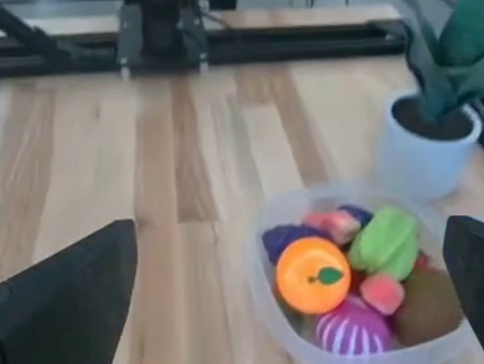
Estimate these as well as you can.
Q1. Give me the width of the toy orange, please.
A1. It measures about 5.1 centimetres.

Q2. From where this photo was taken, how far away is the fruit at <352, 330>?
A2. Somewhere near 32.5 centimetres.

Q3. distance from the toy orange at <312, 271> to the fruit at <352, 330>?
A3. Around 4.7 centimetres, point to point.

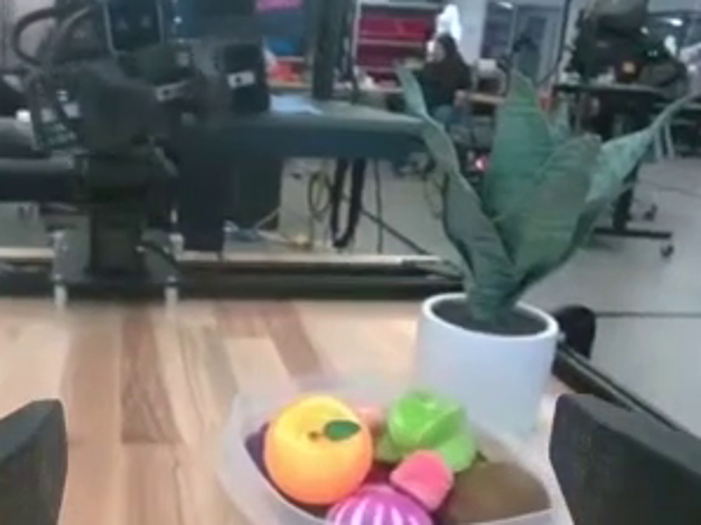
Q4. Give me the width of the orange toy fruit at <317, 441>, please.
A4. It measures about 5.1 centimetres.

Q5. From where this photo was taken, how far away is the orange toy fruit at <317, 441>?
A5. Somewhere near 35.5 centimetres.

